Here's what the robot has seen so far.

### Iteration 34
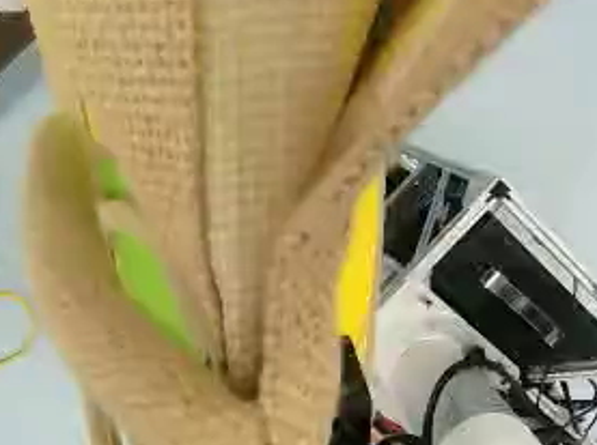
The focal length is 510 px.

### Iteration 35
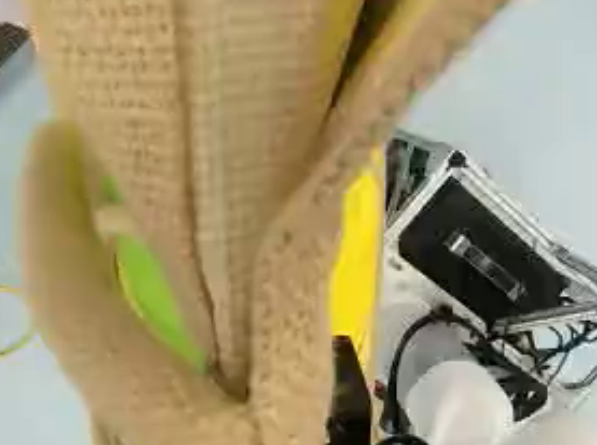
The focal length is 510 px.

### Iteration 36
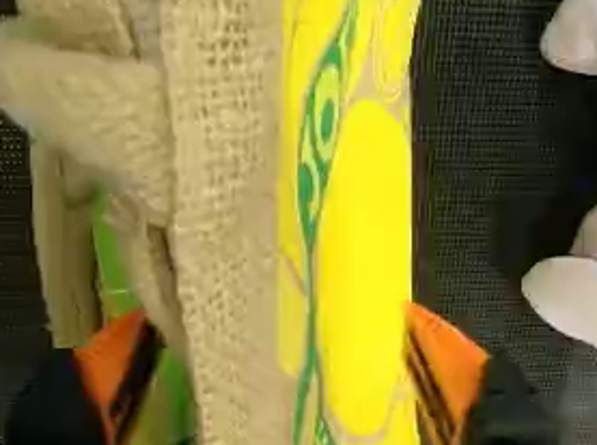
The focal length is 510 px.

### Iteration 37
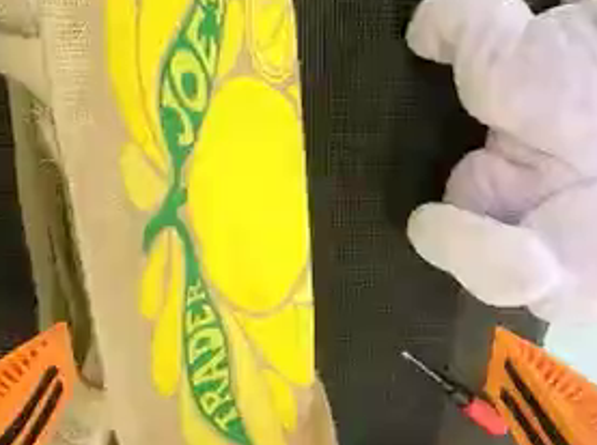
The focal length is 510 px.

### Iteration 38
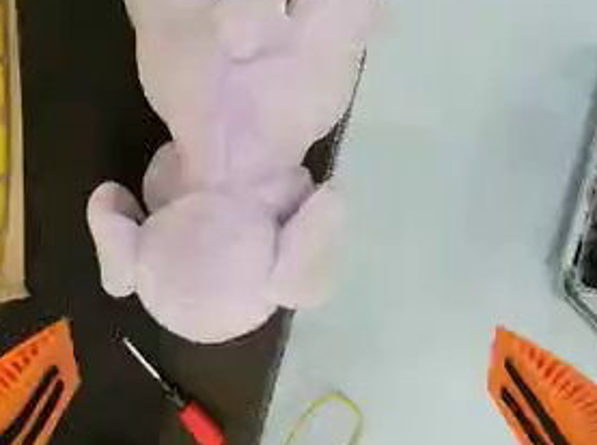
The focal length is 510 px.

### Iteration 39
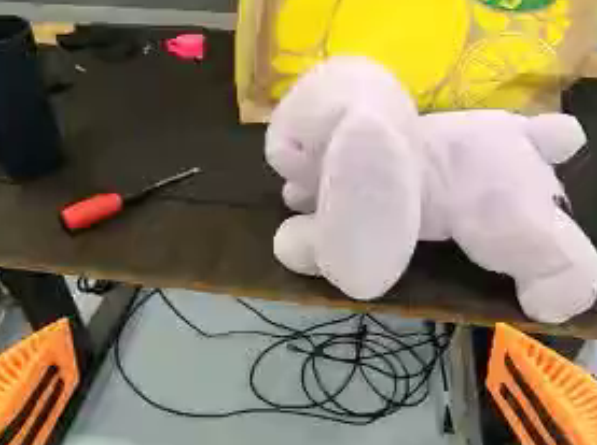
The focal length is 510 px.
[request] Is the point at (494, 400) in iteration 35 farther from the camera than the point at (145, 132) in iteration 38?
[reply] Yes.
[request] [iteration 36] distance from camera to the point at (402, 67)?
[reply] 26.3cm.
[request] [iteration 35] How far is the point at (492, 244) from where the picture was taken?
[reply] 82.1cm.
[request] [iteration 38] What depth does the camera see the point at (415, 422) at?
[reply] 133.5cm.
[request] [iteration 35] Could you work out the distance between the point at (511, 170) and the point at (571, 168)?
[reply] 17.5cm.
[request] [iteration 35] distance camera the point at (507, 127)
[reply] 135.5cm.
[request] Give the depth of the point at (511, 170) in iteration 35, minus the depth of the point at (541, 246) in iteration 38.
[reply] 21.8cm.
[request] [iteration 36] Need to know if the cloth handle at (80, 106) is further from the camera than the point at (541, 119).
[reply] No.
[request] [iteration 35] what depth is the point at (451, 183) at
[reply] 77.9cm.
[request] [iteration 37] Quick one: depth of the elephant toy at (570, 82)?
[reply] 36.3cm.
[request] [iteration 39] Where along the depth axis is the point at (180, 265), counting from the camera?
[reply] 51.0cm.
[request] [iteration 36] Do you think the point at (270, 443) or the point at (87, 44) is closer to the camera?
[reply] The point at (87, 44).
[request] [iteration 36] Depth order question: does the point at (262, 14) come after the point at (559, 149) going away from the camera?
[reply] No.
